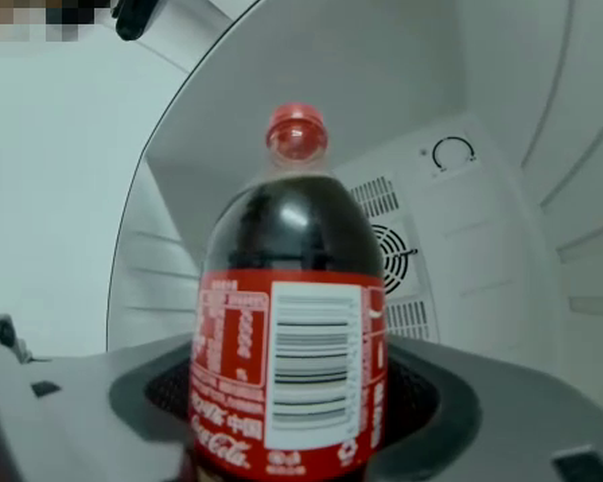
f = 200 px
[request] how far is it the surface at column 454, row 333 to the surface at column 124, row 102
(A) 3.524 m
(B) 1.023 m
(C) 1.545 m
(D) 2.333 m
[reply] B
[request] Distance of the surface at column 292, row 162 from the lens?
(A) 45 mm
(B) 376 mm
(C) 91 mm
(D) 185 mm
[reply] C
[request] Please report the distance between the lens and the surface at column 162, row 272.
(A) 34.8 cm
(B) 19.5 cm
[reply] B
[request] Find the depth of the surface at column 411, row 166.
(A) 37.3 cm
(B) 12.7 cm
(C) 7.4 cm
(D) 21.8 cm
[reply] D
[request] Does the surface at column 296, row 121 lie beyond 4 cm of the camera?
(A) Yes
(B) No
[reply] A
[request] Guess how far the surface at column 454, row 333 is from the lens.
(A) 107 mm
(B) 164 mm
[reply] B
